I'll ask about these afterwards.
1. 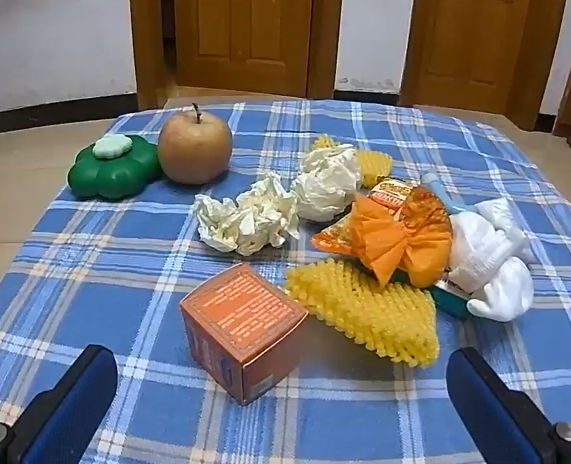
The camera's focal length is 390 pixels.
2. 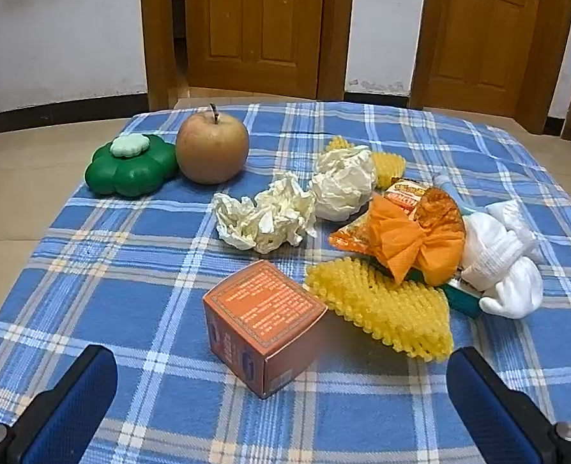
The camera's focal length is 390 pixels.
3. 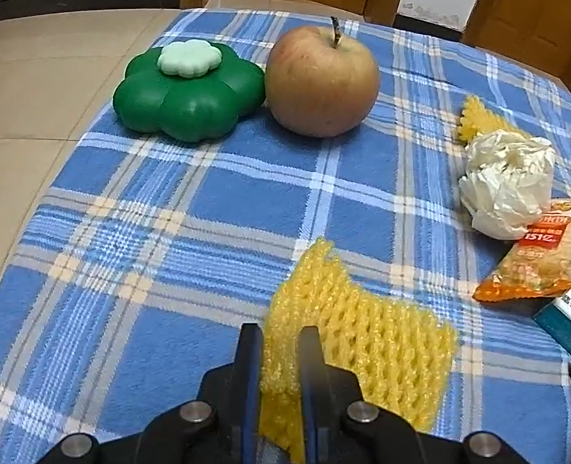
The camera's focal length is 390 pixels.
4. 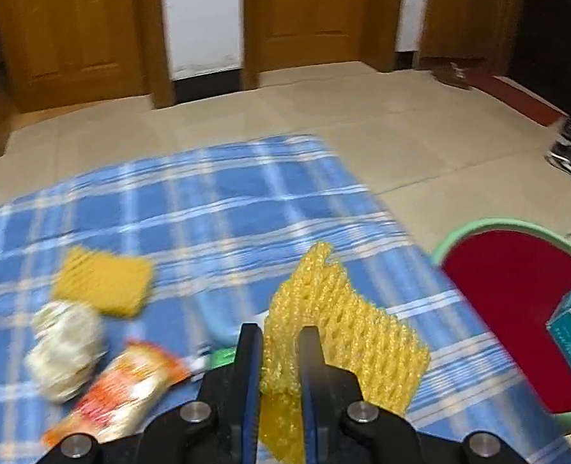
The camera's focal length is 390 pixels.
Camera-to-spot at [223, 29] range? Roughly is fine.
1640 millimeters.
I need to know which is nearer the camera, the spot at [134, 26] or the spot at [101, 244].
The spot at [101, 244].
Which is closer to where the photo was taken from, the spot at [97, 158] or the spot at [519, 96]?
The spot at [97, 158].
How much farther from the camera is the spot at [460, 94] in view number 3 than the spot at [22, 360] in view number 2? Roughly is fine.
103 millimeters.
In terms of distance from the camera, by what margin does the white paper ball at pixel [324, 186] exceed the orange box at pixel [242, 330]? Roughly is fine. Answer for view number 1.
113 millimeters.
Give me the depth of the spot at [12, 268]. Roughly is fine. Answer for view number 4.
302 millimeters.
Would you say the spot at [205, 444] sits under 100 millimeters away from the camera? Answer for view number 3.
Yes.
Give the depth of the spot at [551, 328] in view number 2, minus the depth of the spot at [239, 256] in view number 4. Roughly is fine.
-96 millimeters.
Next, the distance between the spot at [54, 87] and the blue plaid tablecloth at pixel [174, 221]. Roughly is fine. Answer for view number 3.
1341 millimeters.
